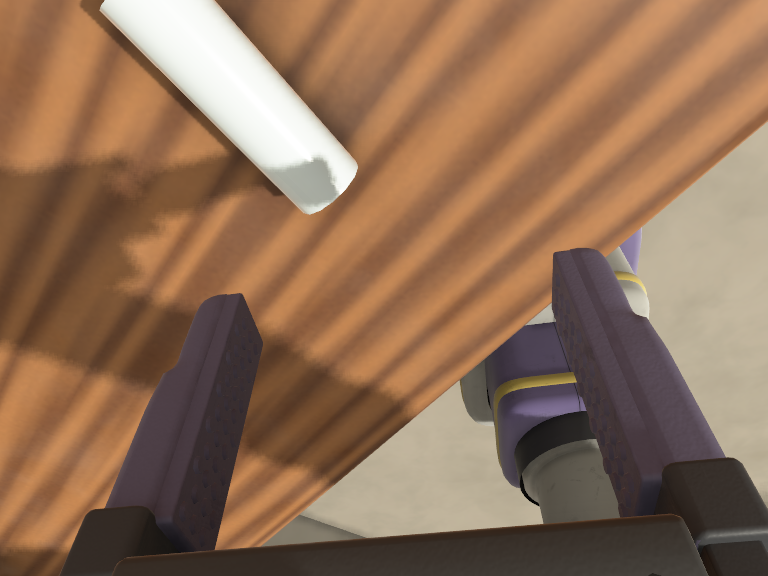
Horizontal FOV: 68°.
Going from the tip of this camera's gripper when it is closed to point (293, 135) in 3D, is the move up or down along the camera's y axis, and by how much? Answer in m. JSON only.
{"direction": "up", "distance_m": 0.054}

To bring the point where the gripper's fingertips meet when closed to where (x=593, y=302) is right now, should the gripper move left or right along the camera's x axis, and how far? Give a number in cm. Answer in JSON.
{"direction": "right", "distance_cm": 3.6}

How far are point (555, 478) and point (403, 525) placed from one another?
174.7cm

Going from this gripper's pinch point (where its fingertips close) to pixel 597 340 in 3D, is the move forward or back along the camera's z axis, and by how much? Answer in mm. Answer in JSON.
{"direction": "back", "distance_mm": 31}

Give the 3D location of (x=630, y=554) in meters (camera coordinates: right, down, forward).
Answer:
(0.027, 0.029, 0.061)

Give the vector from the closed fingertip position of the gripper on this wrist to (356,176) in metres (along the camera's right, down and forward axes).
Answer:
(-0.014, -0.048, 0.097)

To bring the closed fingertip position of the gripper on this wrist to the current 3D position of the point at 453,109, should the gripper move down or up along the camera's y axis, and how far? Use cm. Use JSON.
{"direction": "up", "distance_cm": 6.9}

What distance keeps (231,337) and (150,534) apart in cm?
4.3

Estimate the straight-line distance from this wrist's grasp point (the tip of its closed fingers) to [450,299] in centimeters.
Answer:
14.2

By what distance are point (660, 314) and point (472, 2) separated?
1410mm

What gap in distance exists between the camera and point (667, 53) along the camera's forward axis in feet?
0.647

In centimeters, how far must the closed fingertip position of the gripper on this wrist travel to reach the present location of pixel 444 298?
14.1

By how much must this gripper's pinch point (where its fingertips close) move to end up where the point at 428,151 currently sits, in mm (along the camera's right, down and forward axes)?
(14, -56, 90)

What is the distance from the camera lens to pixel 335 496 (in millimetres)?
1959

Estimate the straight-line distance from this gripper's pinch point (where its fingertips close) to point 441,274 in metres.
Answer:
0.131

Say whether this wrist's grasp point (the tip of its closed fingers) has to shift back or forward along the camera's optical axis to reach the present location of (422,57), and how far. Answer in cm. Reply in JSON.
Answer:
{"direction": "forward", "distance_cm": 6.8}

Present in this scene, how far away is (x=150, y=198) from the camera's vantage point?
0.234m

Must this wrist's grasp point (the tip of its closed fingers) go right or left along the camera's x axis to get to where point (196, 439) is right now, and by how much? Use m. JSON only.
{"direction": "left", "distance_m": 0.036}

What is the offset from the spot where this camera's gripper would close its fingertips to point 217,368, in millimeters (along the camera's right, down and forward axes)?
(-36, 13, -20)

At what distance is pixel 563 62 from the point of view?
19.9 cm
